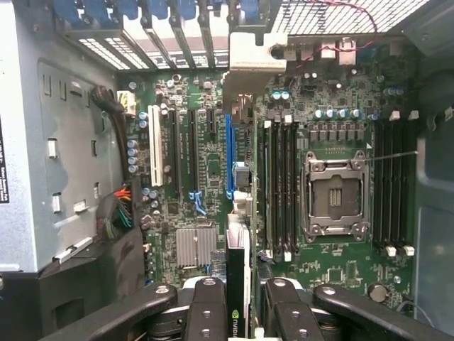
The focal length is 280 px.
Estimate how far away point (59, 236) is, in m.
0.197
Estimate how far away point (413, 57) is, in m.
0.298
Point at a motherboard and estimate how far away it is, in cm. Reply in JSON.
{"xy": [335, 126], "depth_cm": 30.7}
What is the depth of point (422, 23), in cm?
23.0
